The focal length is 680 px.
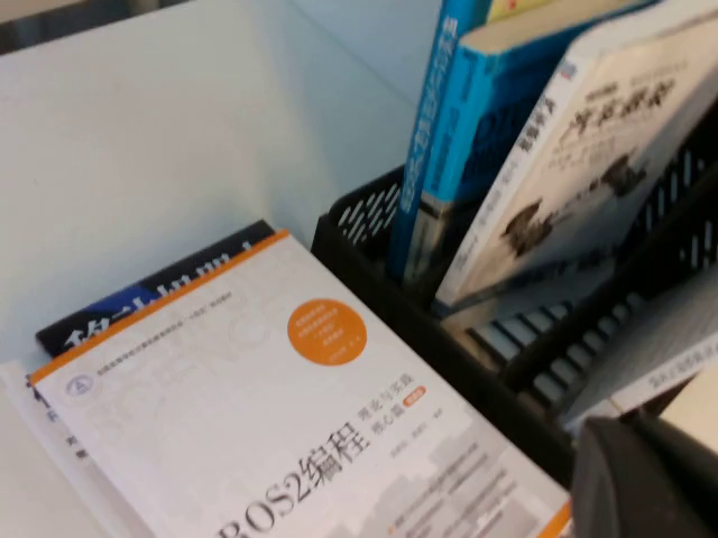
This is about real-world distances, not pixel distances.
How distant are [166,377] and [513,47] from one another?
0.273 m

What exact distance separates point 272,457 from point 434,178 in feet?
0.679

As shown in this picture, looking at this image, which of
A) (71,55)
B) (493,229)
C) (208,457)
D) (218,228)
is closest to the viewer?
(208,457)

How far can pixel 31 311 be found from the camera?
0.487 metres

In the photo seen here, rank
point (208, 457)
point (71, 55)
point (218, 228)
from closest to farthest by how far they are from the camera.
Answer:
1. point (208, 457)
2. point (218, 228)
3. point (71, 55)

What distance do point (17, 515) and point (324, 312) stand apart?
0.716 feet

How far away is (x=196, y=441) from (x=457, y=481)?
152mm

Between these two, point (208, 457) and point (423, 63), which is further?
point (423, 63)

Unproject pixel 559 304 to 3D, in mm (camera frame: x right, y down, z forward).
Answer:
(173, 17, 583)

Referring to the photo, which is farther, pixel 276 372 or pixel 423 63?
pixel 423 63

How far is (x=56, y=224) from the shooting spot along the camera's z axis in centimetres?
53.3

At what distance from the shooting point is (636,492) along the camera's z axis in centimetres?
9.0

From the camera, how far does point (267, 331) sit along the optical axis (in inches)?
17.06

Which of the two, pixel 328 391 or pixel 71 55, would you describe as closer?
pixel 328 391

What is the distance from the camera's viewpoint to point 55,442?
41.7 centimetres

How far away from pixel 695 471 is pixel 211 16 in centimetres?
72.2

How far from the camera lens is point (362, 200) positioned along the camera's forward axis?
0.495 m

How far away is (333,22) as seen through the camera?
0.743 meters

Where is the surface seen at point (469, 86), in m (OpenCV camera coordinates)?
(0.064, -0.112, 0.389)

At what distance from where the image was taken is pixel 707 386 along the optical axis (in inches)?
22.95

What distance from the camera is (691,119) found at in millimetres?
497

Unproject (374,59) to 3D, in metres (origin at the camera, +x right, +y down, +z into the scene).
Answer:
(0.019, -0.240, 0.732)

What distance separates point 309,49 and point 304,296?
14.64 inches
